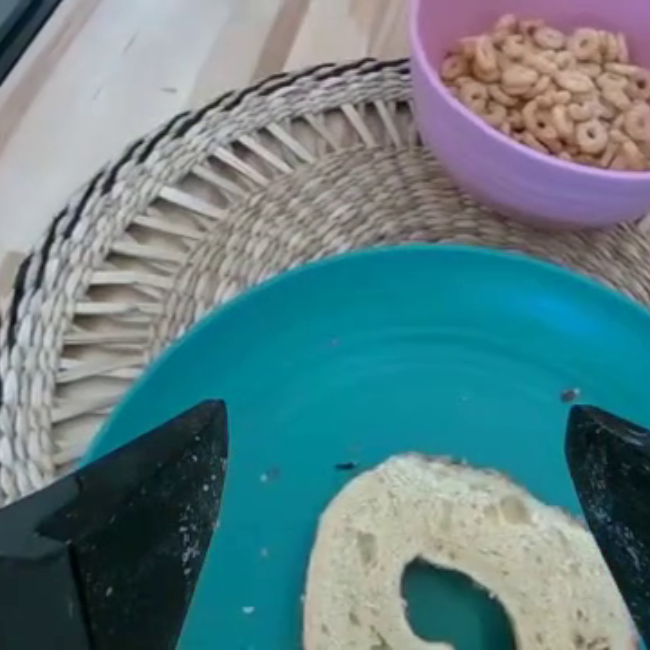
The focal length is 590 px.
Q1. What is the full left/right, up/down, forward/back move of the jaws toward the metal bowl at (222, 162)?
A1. I'd need a view that shows the metal bowl, and this one doesn't.

Q2. Point to a teal plate, then give the depth in mm.
A2. (358, 352), 236 mm

Q3. Find the pink bowl and give the pixel.
A3. (584, 100)

